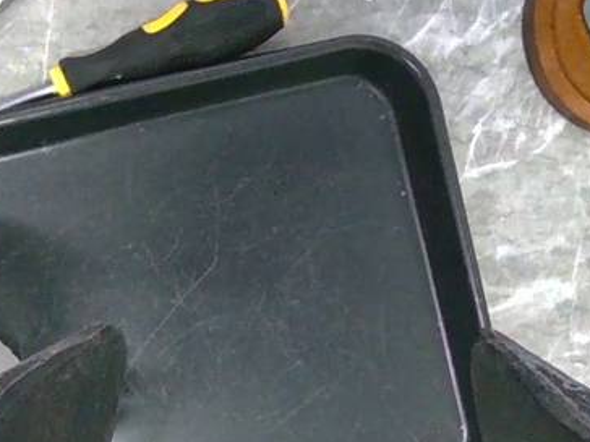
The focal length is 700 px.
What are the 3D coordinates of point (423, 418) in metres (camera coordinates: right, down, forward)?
(0.066, 0.101, 0.352)

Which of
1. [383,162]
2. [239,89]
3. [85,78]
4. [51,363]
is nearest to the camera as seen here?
[51,363]

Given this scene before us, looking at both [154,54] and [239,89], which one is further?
[239,89]

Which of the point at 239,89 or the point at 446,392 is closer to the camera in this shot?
the point at 239,89

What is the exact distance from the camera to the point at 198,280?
1.070 feet

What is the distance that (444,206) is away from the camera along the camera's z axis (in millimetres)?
332

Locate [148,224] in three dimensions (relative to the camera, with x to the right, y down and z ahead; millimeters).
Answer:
(-66, 2, 321)

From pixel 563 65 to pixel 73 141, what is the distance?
24.1 centimetres

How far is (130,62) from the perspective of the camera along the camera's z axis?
0.298 m

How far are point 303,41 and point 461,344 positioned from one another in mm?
167

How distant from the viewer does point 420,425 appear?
351mm

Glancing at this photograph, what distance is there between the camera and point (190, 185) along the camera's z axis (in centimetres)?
32.5

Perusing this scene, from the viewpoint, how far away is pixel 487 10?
35.5cm

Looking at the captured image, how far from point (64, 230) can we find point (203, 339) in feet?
0.260

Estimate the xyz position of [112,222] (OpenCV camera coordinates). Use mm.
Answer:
(-81, 1, 318)

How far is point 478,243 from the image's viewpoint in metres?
0.358

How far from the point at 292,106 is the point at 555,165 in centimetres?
14.5

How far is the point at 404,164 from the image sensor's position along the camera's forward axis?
1.135 ft

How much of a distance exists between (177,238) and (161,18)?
9.6cm

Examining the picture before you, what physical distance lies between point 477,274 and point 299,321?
0.088 metres

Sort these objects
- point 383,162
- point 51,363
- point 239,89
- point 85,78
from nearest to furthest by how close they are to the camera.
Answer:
point 51,363 → point 85,78 → point 239,89 → point 383,162

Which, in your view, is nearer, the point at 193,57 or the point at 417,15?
the point at 193,57

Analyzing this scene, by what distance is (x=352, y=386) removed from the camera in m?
0.343
